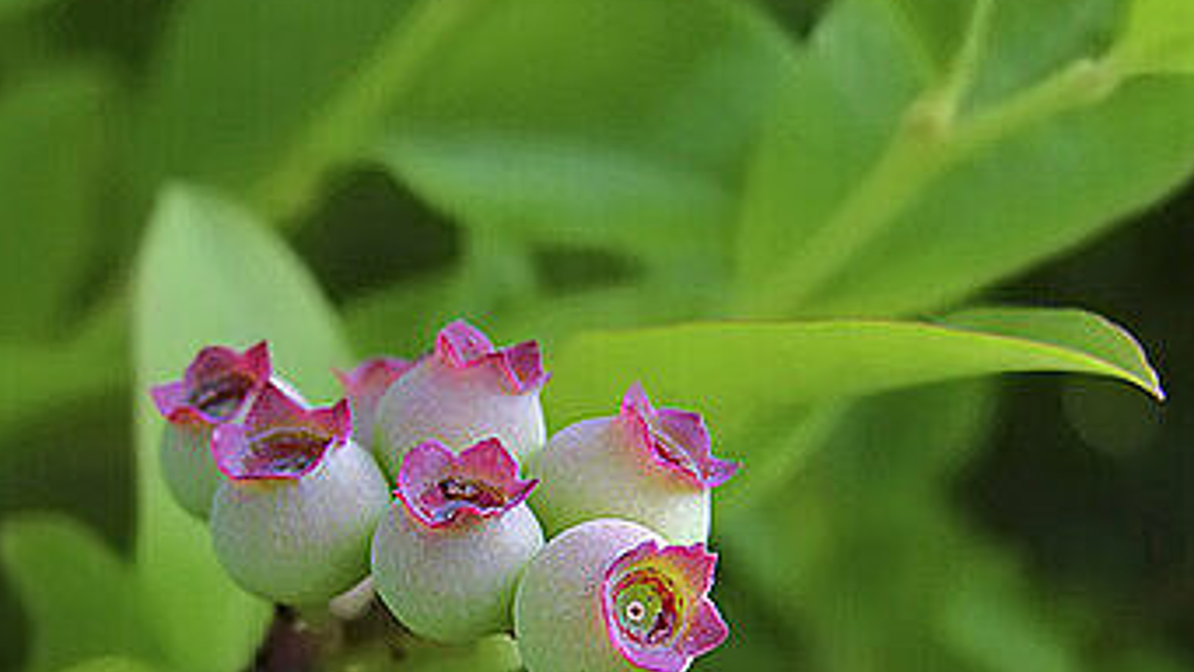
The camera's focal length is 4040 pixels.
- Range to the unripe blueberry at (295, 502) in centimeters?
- I'd say 17.4 cm.
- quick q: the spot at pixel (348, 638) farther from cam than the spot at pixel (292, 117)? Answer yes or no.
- No.
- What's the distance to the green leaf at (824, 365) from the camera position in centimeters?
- Roughly 18.0 cm.
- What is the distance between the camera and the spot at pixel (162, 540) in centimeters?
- Somewhere near 19.7 cm.
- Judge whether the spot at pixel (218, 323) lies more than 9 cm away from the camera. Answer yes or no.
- Yes.
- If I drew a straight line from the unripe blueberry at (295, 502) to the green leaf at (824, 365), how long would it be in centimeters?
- About 2.5 cm, straight-line.
